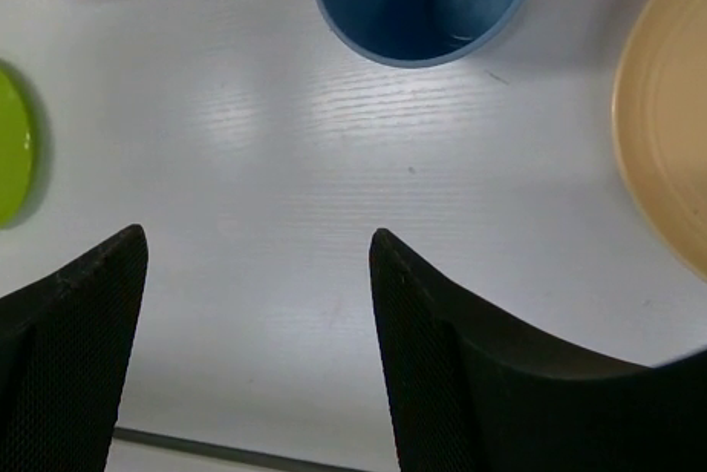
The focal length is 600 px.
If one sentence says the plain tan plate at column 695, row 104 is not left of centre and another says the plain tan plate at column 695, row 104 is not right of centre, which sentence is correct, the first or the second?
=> the first
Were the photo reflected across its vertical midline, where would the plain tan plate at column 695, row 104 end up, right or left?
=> left
